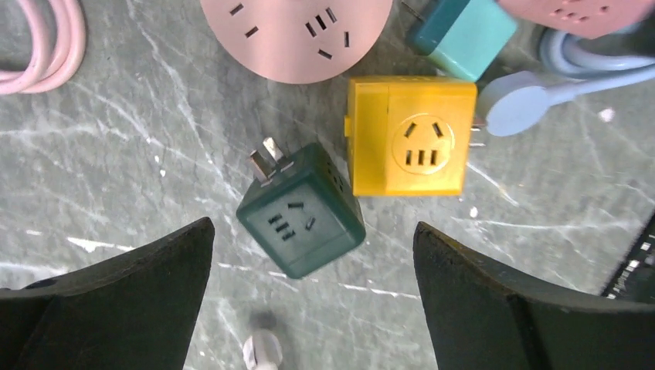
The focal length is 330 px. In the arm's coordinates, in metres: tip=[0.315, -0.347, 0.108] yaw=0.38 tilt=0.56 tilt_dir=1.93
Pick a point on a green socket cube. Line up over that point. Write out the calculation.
Green socket cube: pixel (299, 211)
Where the gripper would land: (314, 200)
Error right in the image ≈ -0.008 m
Error up in the image ≈ -0.007 m
Image right, in the arm's axes = (cos(yaw), sin(yaw)) = (cos(0.38), sin(0.38)) = (0.929, 0.371)
Image up, in the arm's axes = (-sin(yaw), cos(yaw)) = (-0.371, 0.929)
Move = error right × image right + error up × image up = -0.008 × (0.929, 0.371) + (-0.007) × (-0.371, 0.929) = (-0.005, -0.009) m
Target = tip + move = (0.315, -0.347) + (-0.005, -0.009) = (0.310, -0.356) m
Length of the move = √((-0.005)² + (-0.009)²) = 0.010 m
Lined up already (within 0.02 m)? 0.010 < 0.02, so yes
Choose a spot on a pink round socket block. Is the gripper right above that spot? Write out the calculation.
Pink round socket block: pixel (296, 40)
Where the gripper would land: (314, 200)
Error right in the image ≈ -0.010 m
Error up in the image ≈ 0.081 m
Image right, in the arm's axes = (cos(yaw), sin(yaw)) = (cos(0.38), sin(0.38)) = (0.929, 0.371)
Image up, in the arm's axes = (-sin(yaw), cos(yaw)) = (-0.371, 0.929)
Move = error right × image right + error up × image up = -0.010 × (0.929, 0.371) + 0.081 × (-0.371, 0.929) = (-0.039, 0.072) m
Target = tip + move = (0.315, -0.347) + (-0.039, 0.072) = (0.276, -0.275) m
Length of the move = √((-0.039)² + 0.072²) = 0.082 m
Lined up (within 0.02 m)? 0.082 ≥ 0.02, so no
